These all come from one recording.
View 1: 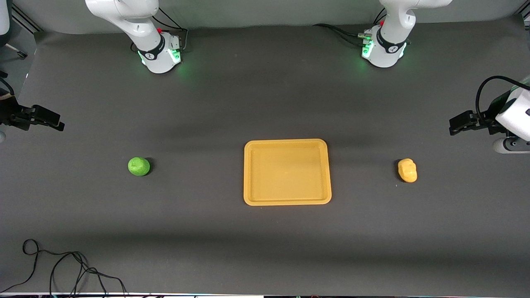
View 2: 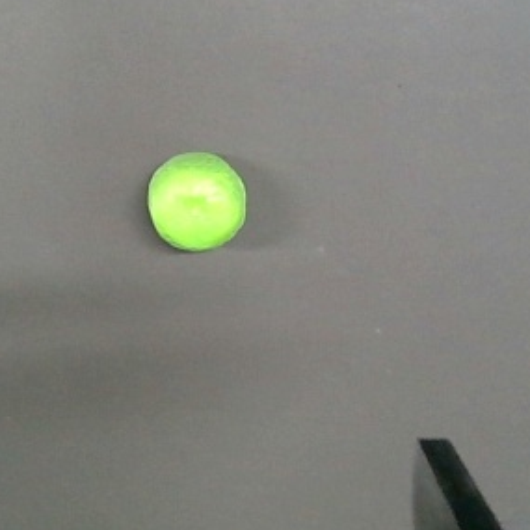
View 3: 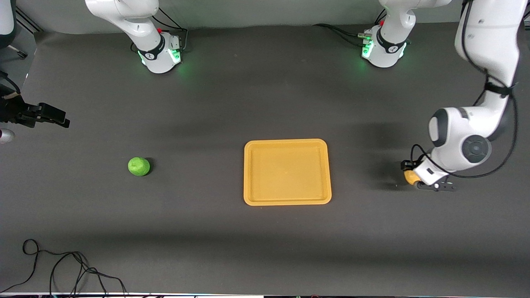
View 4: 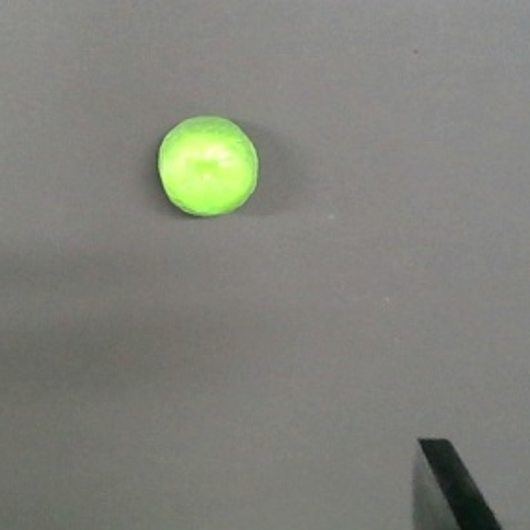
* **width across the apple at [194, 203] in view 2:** 7.3 cm
